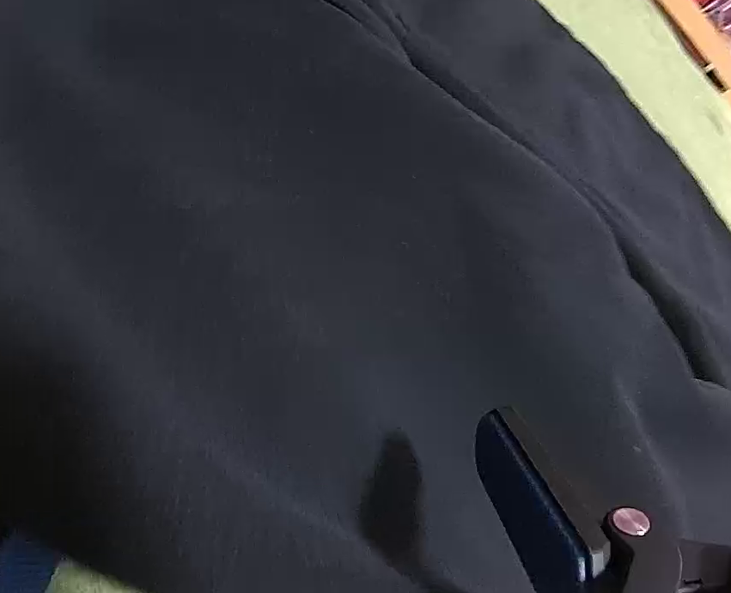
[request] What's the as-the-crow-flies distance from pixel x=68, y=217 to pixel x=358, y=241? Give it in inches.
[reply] 2.7 inches.
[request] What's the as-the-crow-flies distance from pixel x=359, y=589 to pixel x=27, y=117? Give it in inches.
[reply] 4.9 inches.
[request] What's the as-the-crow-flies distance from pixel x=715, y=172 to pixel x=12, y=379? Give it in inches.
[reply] 29.0 inches.
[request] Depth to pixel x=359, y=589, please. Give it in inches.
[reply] 4.0 inches.
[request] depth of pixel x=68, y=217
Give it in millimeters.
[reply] 90 millimeters.
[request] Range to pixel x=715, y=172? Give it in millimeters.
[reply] 565 millimeters.
